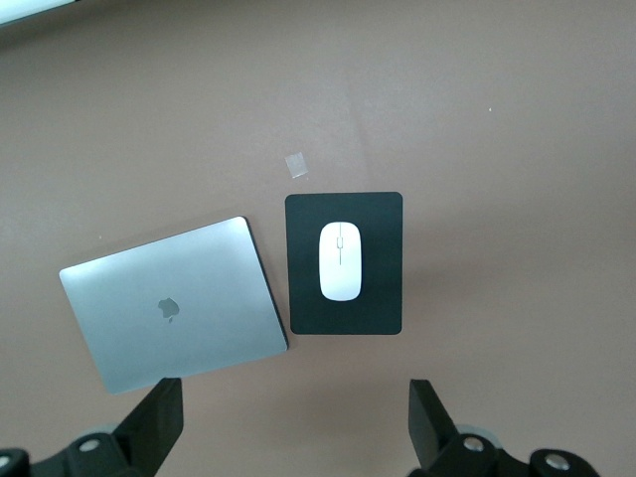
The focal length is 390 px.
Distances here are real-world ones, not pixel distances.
range the spot at (218,99) to the spot at (80,451) ... 19 inches
dist the spot at (33,194) to the spot at (506,157) ... 27 inches
the spot at (244,289) / the spot at (565,212) distance ... 18 inches
the spot at (506,157) observed depth ... 20 inches
distance camera to the spot at (33,194) ... 22 inches
